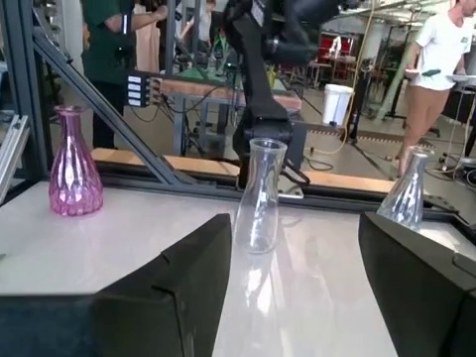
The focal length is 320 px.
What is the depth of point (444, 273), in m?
0.065
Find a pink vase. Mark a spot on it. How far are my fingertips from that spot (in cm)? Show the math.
Where the fingertips would meet: pixel (291, 230), depth ≈ 10.9 cm
Pink vase: pixel (75, 189), depth ≈ 44.1 cm
Forward = object depth - fingertip depth = 44.1 - 10.9 = 33.2 cm
Right of the fingertips ≈ -26.4 cm
Down from the fingertips ≈ 0.1 cm
Distance = sqrt(forward^2 + right^2 + down^2) = sqrt(33.2^2 + (-26.4)^2 + 0.1^2) = 42.4 cm
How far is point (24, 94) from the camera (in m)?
0.477
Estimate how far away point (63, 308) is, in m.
0.035
